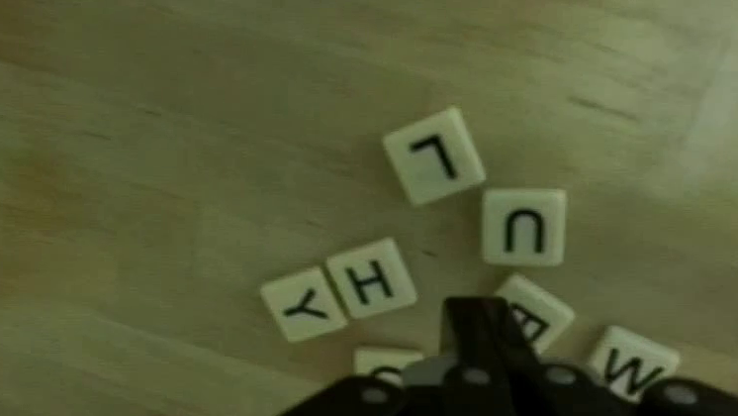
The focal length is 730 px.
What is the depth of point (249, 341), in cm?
20.4
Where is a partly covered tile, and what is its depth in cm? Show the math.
Location: (537, 309)
Edge pixels: (503, 283), (560, 336)
Span in the image = √((560 - 503)² + (336 - 283)²) = 78 px
True span ≈ 2.0 cm
Distance = focal length × true span / span in the image = 730 × 2.0 / 78 = 18.7 cm
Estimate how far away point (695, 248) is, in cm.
16.5
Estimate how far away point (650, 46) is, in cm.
14.7
